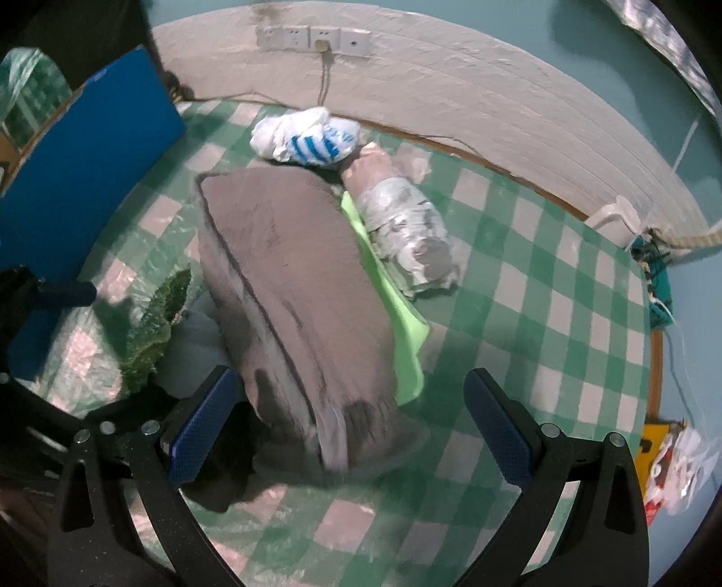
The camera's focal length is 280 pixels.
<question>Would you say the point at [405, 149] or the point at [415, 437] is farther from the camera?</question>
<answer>The point at [405, 149].</answer>
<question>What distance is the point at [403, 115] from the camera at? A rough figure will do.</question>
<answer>670 millimeters.</answer>
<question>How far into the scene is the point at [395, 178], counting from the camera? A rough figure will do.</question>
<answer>174 millimeters.</answer>
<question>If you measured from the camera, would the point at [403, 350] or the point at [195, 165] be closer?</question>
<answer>The point at [403, 350].</answer>
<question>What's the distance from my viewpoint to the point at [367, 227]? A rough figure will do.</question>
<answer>183 millimeters.</answer>
